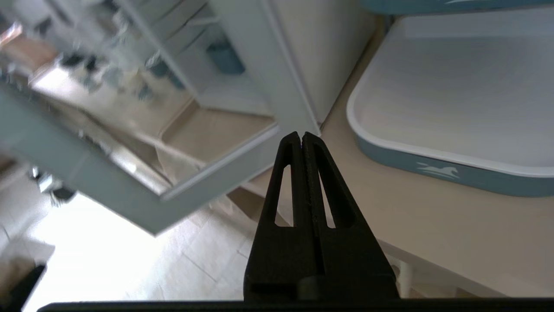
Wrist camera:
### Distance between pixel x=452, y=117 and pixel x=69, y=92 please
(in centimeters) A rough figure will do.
About 171 centimeters

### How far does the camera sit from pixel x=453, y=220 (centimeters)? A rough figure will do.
About 38 centimeters

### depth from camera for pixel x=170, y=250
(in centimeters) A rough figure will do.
About 173 centimeters

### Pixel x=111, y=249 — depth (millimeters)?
About 1956 millimeters

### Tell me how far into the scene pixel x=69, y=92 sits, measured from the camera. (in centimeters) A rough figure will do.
About 146 centimeters

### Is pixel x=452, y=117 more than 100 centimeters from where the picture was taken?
No

